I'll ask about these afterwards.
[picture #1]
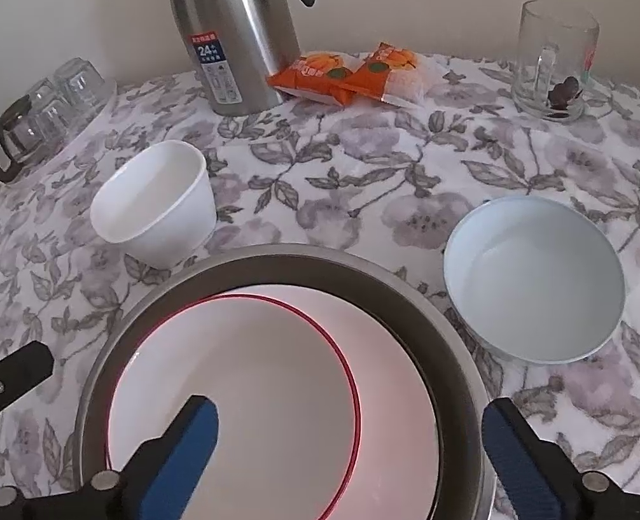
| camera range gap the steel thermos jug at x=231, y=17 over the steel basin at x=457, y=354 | 17 cm |
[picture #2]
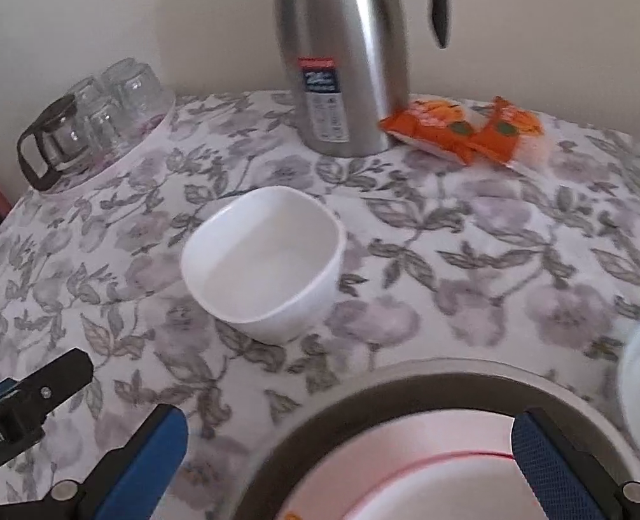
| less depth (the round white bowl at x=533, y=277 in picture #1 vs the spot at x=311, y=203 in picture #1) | the round white bowl at x=533, y=277 in picture #1 |
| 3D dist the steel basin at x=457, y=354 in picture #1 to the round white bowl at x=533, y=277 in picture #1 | 10 cm |
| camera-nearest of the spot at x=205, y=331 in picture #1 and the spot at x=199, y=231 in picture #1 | the spot at x=205, y=331 in picture #1 |
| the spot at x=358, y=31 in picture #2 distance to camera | 30 cm |
